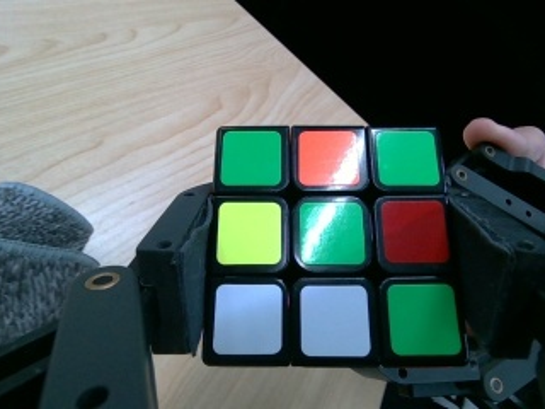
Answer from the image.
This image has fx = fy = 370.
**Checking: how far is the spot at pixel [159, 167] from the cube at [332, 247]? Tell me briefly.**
Around 20.6 centimeters.

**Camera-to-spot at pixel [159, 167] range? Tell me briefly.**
Roughly 26.7 centimeters from the viewpoint.

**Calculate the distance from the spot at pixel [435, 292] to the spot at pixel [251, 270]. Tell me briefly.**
Close to 4.2 centimeters.

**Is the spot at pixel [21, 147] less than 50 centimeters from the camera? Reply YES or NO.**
YES

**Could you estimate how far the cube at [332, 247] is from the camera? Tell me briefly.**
Close to 8.8 centimeters.

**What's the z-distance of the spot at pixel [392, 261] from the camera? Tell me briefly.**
8.5 centimeters, roughly.

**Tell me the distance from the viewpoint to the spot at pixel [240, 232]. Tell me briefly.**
Approximately 9.0 centimeters.

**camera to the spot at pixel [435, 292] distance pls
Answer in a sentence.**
I'd say 8.2 centimeters.

